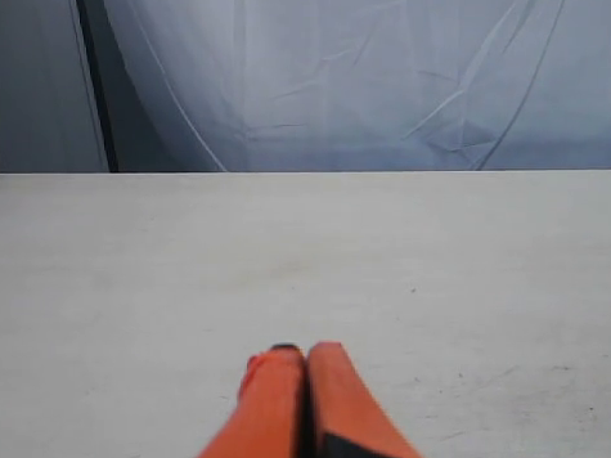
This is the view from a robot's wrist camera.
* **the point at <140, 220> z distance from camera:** 580 millimetres
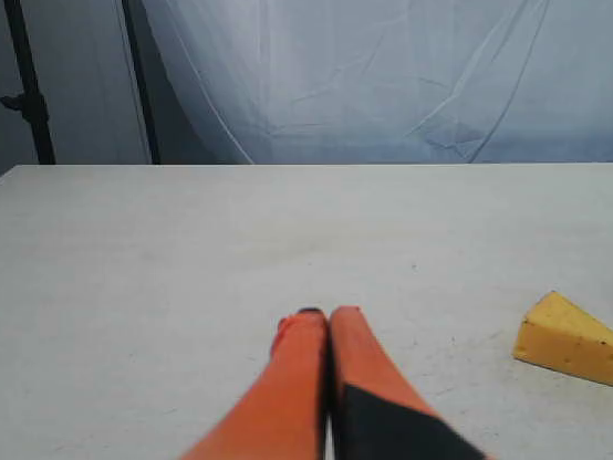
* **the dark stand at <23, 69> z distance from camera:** 711 millimetres
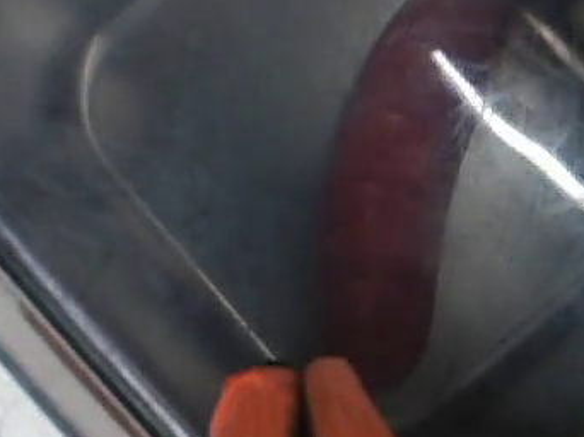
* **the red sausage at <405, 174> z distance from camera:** 175 millimetres
